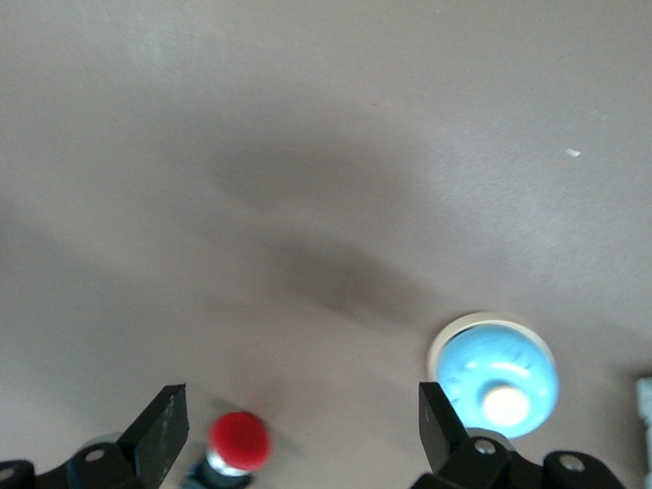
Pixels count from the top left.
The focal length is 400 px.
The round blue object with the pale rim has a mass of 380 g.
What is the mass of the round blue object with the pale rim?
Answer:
The mass of the round blue object is 380 g.
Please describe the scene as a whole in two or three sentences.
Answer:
A smooth, grey, slightly shiny surface fills most of the view, with soft shadows across it and a small white speck towards the upper right. Two black gripper jaws enter from the bottom, with a rounded red-topped object near the left jaw and a round blue object with a pale rim and white centre by the right jaw. Part of a pale blue object is cut off at the right edge.
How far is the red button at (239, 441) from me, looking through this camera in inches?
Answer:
about 9.2 inches
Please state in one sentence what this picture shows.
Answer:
The picture shows a plain grey surface viewed from above, with a round blue object, a red-topped object and the black jaws of a gripper near the lower edge.
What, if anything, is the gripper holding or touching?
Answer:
The gripper does not appear to be holding anything between its open jaws.
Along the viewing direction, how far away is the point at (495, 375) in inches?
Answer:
about 7.3 inches
